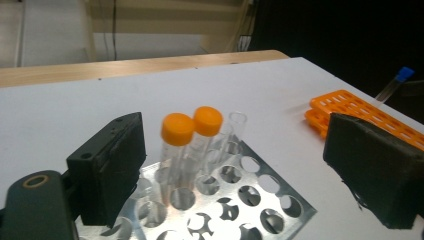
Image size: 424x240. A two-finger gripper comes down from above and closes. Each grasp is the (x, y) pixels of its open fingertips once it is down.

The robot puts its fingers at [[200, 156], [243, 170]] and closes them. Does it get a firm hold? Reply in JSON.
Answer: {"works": false, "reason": "misses"}

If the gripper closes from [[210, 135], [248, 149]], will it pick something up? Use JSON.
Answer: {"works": true}

